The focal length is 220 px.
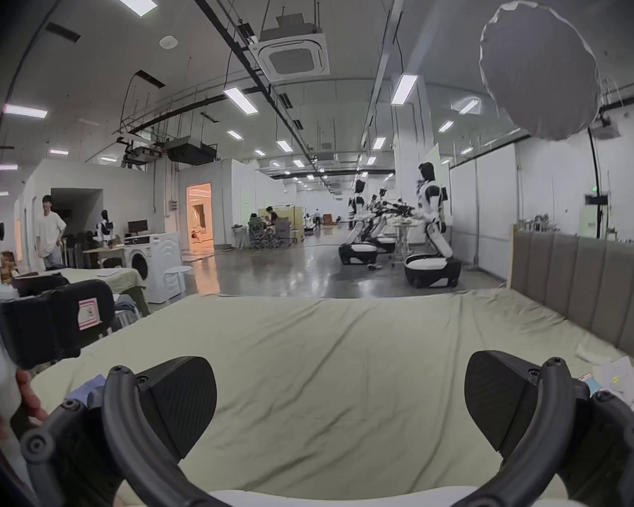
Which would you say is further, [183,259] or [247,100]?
[183,259]

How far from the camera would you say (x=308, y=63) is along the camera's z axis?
260.6cm

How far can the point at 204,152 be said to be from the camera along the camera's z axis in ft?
21.14

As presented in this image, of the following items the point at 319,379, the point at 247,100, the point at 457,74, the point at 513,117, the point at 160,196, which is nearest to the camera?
the point at 319,379

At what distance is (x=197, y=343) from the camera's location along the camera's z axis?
72.4 cm

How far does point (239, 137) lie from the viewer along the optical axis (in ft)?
27.00

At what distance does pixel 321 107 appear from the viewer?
6983 mm

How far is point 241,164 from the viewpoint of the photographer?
7.72 meters

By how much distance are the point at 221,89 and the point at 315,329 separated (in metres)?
6.79

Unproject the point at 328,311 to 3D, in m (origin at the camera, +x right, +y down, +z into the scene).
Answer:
(0.052, 0.267, 1.007)

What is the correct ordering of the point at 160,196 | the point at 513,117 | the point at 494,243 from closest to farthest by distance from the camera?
the point at 513,117
the point at 494,243
the point at 160,196

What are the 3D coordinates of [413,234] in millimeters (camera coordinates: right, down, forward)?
(2515, -510, 5486)

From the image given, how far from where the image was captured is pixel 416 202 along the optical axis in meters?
5.78

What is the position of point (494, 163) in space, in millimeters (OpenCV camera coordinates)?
(2440, -1268, 2284)

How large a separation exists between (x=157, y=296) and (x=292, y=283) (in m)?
1.93

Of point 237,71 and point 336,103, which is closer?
point 237,71

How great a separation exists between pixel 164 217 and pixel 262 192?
3.92 metres

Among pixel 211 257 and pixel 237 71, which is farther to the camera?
pixel 211 257

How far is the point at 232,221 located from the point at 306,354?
24.422 ft

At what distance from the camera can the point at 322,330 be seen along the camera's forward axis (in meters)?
0.83

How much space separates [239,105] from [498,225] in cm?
534.6

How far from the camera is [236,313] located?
1017mm

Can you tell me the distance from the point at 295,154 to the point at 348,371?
9183 millimetres
